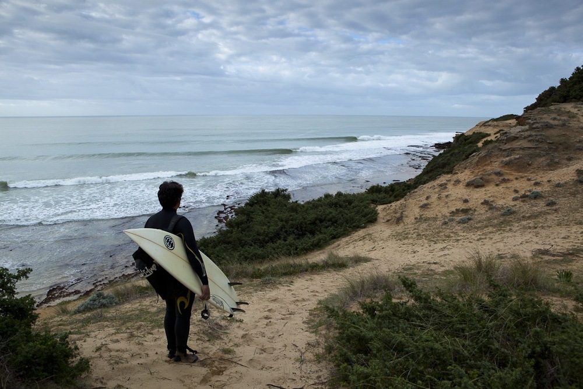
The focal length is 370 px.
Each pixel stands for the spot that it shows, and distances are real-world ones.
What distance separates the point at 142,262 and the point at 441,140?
56.2 meters

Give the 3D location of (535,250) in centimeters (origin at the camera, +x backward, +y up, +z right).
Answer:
(-658, -101, 438)

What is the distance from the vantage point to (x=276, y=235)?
11.2 metres

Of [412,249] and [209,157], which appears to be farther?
[209,157]

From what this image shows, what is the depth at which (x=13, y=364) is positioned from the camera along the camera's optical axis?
9.07ft

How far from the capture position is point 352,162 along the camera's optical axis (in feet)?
101

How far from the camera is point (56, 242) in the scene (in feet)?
40.8

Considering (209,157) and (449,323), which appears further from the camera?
(209,157)

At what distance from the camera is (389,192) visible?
579 inches

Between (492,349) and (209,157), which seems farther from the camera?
(209,157)

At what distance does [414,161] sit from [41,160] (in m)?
33.0

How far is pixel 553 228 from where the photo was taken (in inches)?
302

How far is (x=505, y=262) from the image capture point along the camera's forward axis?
19.8ft

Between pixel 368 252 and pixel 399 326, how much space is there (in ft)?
18.2

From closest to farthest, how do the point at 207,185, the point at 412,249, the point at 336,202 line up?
the point at 412,249, the point at 336,202, the point at 207,185

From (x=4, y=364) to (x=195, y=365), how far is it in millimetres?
1550

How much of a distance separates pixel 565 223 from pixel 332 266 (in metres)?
5.06

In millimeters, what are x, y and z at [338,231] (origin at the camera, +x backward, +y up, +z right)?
(-11164, -1120, 1431)

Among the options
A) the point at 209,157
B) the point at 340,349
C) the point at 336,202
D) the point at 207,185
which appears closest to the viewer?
the point at 340,349

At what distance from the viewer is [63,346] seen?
10.4 feet

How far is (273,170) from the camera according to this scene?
27281mm

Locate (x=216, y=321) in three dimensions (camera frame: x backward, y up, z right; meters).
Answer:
(-4.79, -1.66, -0.98)

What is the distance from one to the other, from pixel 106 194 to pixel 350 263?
16.5m
